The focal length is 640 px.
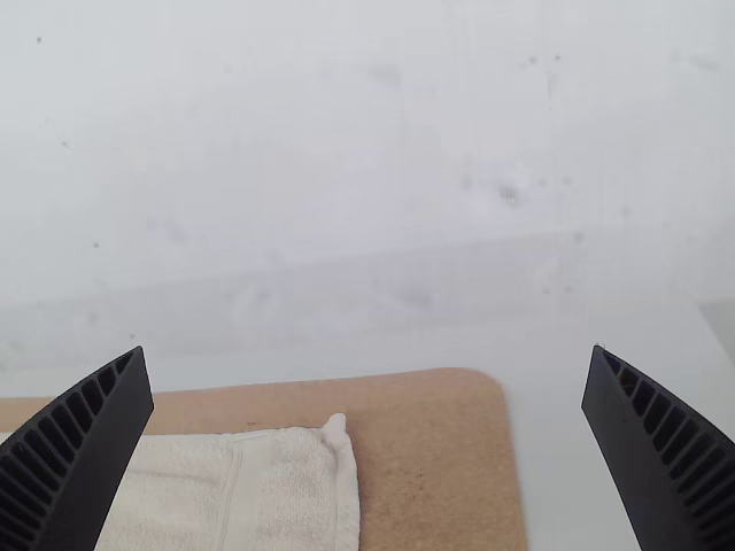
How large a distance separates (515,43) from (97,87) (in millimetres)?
507

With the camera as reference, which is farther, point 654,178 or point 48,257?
point 48,257

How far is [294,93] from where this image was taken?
2.270 ft

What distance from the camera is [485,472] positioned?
1.199ft

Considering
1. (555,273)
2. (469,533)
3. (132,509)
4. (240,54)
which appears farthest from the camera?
(555,273)

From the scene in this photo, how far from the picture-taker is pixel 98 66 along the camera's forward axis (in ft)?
2.186

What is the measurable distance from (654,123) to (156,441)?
0.647 m

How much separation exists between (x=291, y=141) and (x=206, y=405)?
0.371 m

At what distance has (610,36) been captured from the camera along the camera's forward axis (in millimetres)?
632

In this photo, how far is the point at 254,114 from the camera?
2.315 feet

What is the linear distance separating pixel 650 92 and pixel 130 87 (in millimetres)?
633

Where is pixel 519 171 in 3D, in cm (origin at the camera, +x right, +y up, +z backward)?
(17.1, 14.1, -72.9)

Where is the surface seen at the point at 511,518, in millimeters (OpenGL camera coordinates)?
(77, -130, -331)

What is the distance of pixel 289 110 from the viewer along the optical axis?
0.703m

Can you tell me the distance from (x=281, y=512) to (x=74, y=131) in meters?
0.595

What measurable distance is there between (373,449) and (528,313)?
48.2 cm

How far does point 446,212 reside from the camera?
2.506 ft

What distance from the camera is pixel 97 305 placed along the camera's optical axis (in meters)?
0.863

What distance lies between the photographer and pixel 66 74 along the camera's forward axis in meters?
0.669

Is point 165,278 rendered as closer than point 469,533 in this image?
No

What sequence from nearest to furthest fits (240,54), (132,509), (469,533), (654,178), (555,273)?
(469,533), (132,509), (240,54), (654,178), (555,273)

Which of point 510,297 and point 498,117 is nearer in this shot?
point 498,117

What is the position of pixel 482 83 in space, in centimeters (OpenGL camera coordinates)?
(12.1, 23.4, -67.5)
